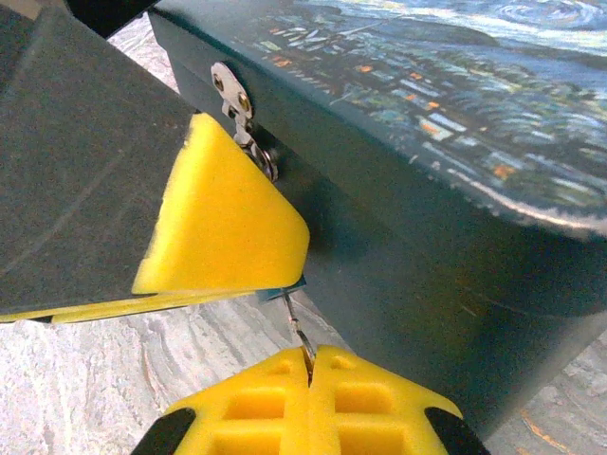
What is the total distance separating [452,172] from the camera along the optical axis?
0.049 metres

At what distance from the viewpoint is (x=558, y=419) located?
0.379 ft

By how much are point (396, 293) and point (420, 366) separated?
0.022 m

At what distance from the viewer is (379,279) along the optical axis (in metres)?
0.085

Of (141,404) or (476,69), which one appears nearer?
(476,69)

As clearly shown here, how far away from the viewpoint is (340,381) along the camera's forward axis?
0.073m

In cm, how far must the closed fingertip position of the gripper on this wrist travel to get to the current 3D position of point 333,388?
2.3

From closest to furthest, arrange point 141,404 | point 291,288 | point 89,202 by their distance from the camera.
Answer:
point 89,202 < point 291,288 < point 141,404

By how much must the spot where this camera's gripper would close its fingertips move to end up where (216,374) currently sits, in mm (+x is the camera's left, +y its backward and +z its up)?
(41, -73, -31)

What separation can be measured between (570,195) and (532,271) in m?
0.010

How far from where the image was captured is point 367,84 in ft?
0.223

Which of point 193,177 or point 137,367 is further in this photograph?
point 137,367

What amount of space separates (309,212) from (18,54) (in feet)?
0.223

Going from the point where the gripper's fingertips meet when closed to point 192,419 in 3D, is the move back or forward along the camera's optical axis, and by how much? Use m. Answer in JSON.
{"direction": "back", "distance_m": 0.032}

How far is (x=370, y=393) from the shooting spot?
72 mm

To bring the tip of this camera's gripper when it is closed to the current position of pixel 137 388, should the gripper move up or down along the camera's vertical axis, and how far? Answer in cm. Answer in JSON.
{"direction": "down", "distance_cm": 4.2}

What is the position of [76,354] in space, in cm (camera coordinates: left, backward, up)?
(12.6, -20.2, -7.0)

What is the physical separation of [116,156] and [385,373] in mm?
66

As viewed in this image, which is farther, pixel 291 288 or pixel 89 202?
pixel 291 288

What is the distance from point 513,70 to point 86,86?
74mm

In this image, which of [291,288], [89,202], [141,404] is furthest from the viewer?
[141,404]

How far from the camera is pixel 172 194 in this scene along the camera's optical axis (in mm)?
64

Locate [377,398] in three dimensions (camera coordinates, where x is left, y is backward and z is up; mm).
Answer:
(-14, -72, -33)

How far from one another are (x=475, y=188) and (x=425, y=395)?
4.1 centimetres

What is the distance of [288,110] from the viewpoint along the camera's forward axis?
0.078 m

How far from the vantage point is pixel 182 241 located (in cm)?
6.3

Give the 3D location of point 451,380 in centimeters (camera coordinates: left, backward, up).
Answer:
(-3.2, -7.9, -3.3)
